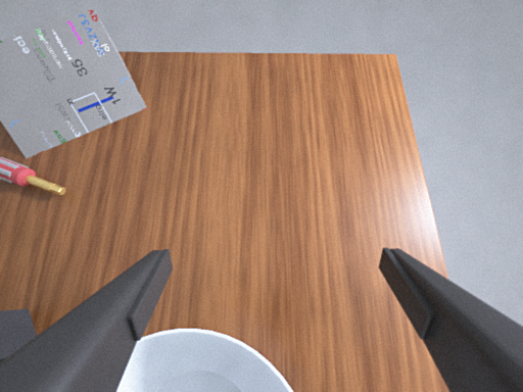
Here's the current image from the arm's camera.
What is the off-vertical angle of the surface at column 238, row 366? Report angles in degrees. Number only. 40
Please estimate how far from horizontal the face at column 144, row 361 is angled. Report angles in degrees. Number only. 55
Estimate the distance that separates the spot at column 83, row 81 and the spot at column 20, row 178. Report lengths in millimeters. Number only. 108
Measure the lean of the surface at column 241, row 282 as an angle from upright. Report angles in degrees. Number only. 90
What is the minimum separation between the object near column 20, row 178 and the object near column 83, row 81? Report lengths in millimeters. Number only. 11
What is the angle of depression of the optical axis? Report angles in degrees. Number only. 70
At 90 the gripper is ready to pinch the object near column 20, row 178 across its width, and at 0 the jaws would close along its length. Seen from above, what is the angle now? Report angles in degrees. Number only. 21
